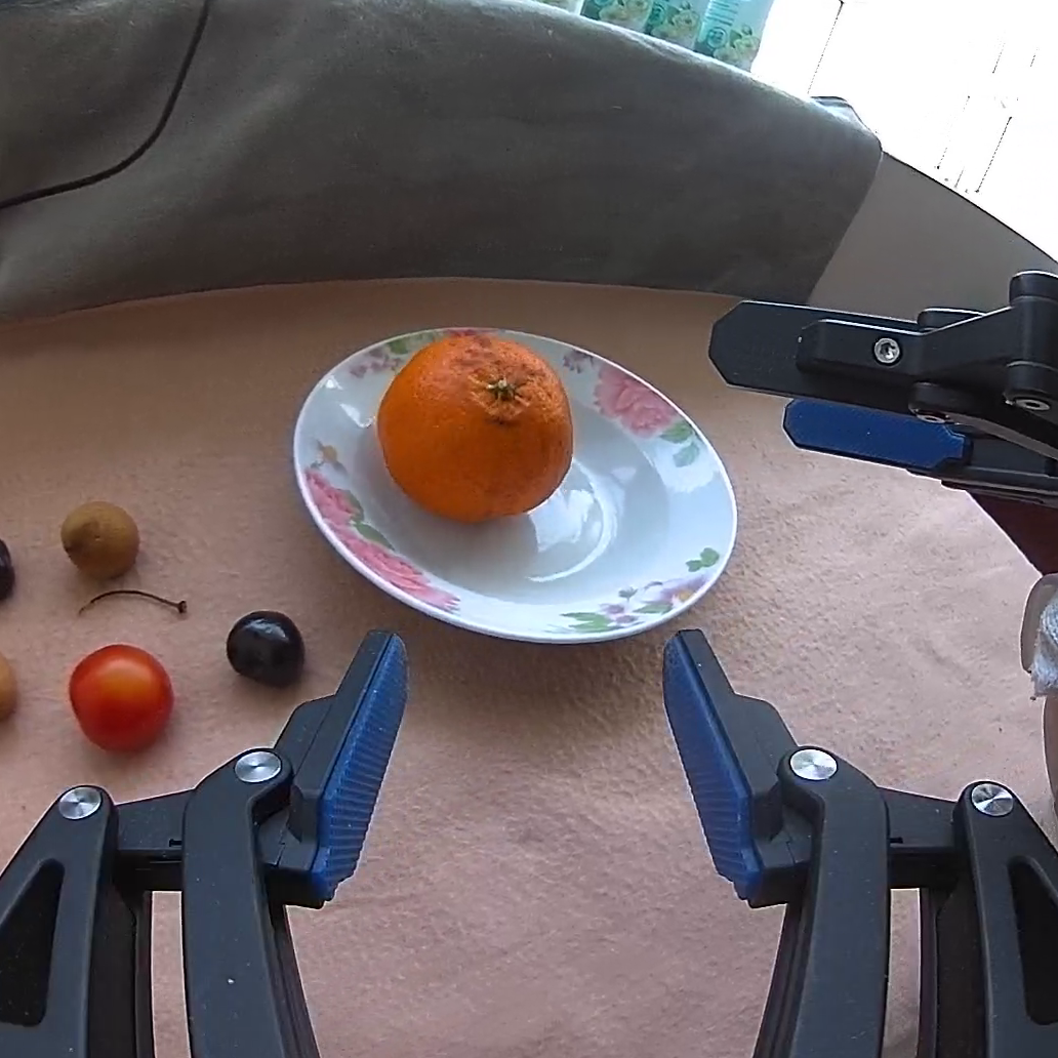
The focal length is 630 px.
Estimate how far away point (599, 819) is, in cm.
17.3
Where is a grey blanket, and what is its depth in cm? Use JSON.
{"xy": [356, 127], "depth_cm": 26.4}
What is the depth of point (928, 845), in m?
0.060
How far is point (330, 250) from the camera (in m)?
0.310
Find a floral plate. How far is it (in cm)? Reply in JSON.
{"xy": [636, 534], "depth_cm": 25.9}
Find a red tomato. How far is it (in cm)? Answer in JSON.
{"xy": [117, 687], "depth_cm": 14.2}
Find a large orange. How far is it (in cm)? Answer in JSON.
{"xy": [476, 414], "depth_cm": 22.5}
